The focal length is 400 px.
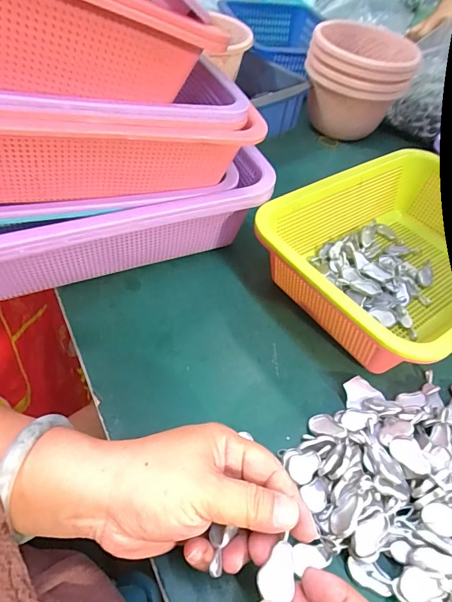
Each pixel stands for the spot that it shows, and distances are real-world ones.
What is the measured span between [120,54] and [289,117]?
405 mm

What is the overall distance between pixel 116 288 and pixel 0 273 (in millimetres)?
103

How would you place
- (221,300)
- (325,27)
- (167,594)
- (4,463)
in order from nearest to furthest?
(4,463)
(167,594)
(221,300)
(325,27)

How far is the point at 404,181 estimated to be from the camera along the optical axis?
474 millimetres

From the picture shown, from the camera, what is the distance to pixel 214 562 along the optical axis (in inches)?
8.40

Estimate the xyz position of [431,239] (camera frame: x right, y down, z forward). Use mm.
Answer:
(246, -73, 481)

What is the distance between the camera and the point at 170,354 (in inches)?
13.69

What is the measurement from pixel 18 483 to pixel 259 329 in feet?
0.740

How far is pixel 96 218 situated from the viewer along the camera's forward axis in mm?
315

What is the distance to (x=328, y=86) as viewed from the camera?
0.568m

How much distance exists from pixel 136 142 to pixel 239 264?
17.4 centimetres

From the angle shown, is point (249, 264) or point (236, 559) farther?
point (249, 264)

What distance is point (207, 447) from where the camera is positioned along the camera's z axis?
8.76 inches

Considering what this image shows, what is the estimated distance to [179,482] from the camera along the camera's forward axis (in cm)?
20.1

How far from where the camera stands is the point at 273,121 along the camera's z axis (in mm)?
589

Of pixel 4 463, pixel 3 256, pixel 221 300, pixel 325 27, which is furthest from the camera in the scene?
pixel 325 27

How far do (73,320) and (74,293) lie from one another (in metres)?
0.034

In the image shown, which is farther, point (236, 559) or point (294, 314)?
point (294, 314)

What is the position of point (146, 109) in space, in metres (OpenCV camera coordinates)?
(-0.054, -0.130, 0.273)

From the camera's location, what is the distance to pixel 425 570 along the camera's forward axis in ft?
0.791

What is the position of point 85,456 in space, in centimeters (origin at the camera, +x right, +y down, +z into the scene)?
(-7.4, 8.2, 21.2)

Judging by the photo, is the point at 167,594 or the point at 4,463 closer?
the point at 4,463

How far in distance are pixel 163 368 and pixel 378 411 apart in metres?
0.176
